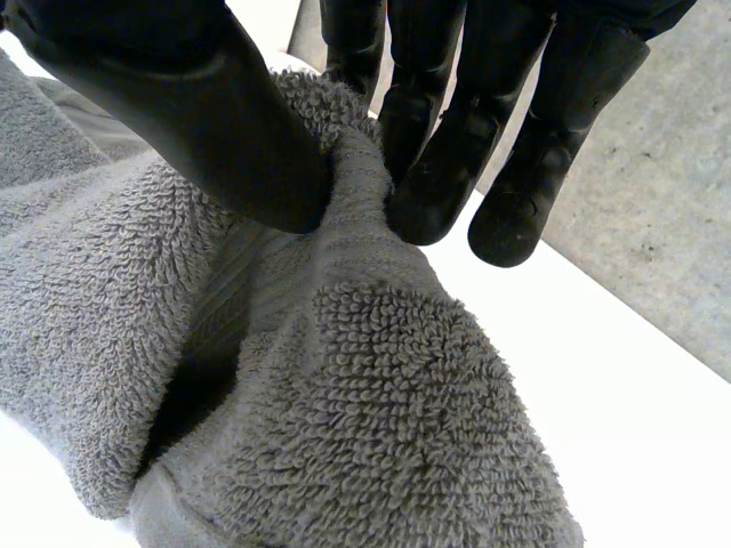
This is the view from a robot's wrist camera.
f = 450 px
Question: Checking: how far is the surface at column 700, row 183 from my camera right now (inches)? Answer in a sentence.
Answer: The camera is 20.5 in from the surface at column 700, row 183.

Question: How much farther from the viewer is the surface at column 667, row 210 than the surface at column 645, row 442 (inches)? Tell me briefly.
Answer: 5.1 in.

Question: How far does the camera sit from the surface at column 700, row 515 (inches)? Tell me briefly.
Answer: About 15.0 in.

